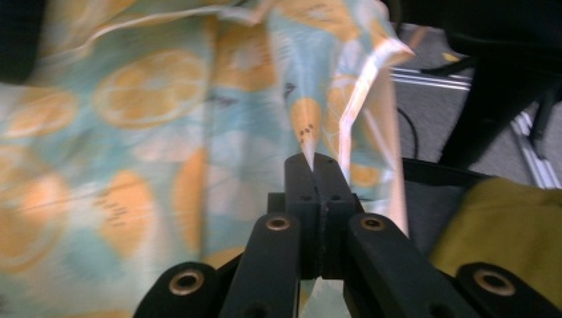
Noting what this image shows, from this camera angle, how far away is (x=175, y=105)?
18.2 centimetres

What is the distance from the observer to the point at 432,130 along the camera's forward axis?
112.9 cm

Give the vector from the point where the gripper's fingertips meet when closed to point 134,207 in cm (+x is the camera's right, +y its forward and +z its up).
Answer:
(-8.8, 4.0, -1.8)

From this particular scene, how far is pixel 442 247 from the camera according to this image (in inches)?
10.89

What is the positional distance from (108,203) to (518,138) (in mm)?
1420

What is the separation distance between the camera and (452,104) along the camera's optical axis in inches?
47.42

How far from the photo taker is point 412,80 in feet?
4.135

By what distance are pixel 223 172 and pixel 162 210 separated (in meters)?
0.039

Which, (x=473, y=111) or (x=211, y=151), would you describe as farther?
(x=473, y=111)

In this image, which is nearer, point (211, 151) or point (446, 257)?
point (211, 151)

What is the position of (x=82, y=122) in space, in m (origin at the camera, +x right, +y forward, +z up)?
(-0.120, 0.173, 0.022)

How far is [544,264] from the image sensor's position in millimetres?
250

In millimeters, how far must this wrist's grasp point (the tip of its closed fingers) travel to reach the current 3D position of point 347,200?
34

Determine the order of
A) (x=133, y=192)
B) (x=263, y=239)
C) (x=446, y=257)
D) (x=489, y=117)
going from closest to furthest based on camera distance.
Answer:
1. (x=263, y=239)
2. (x=133, y=192)
3. (x=446, y=257)
4. (x=489, y=117)

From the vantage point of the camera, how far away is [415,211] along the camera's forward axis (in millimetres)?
315

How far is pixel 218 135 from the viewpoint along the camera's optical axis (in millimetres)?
176

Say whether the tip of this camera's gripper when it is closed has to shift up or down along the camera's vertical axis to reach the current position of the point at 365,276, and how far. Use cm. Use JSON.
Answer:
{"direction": "down", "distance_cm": 1.8}

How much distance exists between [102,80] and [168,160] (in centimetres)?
7.2

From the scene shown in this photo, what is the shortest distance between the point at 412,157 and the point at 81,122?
108.4 centimetres

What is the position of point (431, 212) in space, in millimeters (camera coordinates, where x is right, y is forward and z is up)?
(163, 311, -58)

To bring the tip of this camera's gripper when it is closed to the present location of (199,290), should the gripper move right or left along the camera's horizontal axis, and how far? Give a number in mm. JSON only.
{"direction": "left", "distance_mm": 25}

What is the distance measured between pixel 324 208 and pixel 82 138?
16.0 cm

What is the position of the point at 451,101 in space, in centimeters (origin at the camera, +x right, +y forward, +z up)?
(71.9, 121.0, 24.5)

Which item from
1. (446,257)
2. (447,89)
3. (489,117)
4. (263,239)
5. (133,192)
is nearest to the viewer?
(263,239)

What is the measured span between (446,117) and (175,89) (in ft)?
4.049

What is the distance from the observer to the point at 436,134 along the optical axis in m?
1.121
